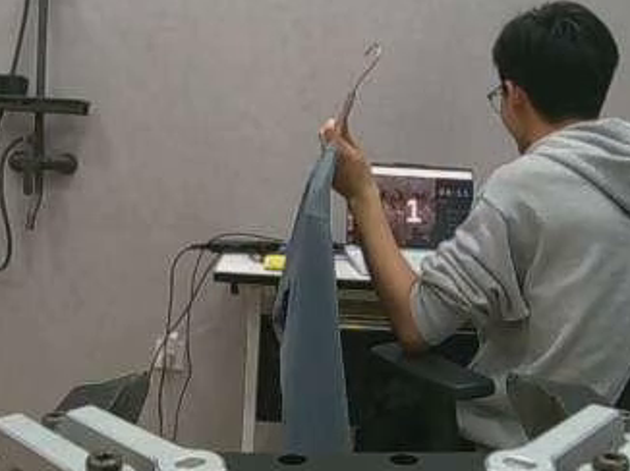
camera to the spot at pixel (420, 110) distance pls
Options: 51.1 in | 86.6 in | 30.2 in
86.6 in
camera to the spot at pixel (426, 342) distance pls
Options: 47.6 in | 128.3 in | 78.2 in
47.6 in
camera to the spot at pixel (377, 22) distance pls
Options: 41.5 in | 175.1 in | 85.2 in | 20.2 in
85.2 in
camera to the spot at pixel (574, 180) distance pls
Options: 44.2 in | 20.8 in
44.2 in
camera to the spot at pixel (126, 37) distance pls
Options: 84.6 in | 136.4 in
84.6 in
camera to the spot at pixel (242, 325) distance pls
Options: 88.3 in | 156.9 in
88.3 in
